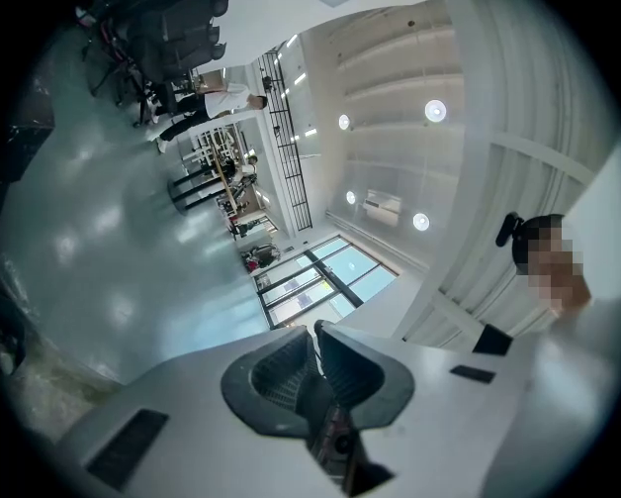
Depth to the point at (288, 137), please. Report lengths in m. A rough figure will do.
Approx. 5.3 metres
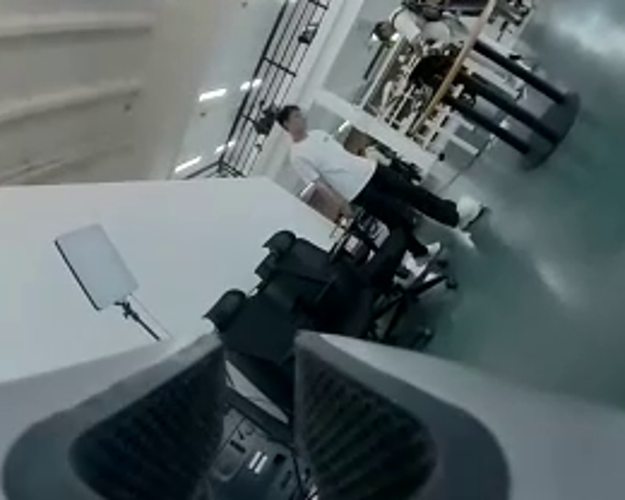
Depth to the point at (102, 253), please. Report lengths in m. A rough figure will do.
Approx. 1.6 metres
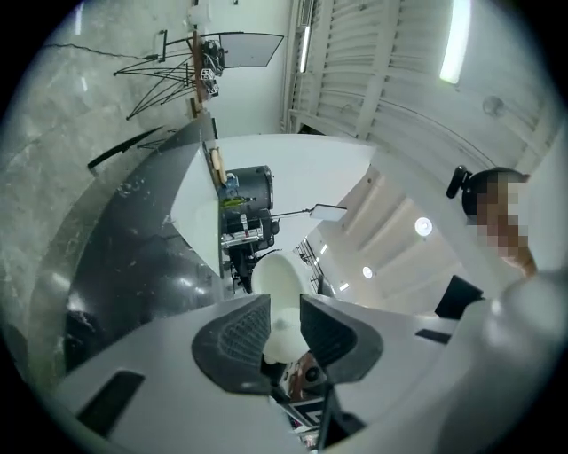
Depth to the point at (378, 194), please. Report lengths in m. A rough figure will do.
Approx. 5.4 metres
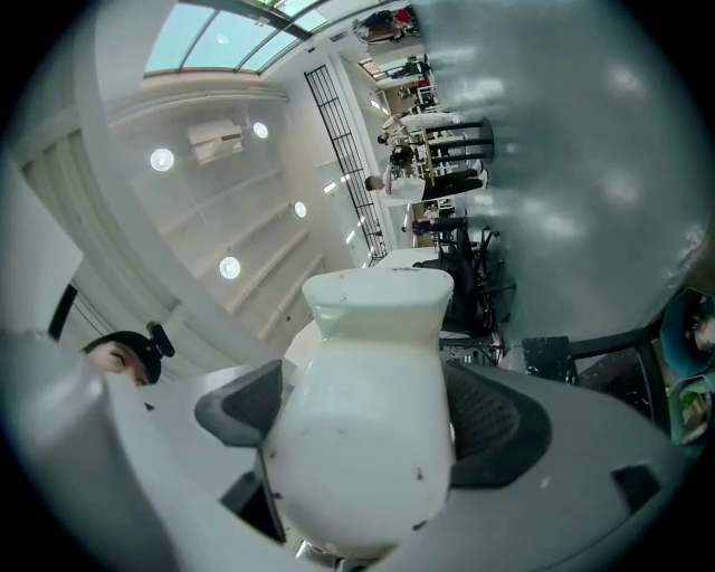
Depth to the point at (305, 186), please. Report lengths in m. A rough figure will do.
Approx. 6.2 metres
